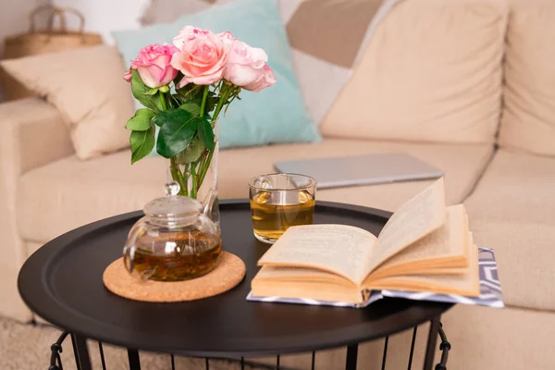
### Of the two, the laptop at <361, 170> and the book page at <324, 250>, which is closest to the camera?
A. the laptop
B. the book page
B

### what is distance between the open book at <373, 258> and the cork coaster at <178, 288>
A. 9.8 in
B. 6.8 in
A

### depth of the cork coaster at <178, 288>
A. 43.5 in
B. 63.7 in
A

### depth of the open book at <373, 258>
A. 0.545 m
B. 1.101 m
B

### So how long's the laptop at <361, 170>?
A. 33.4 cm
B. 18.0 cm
A

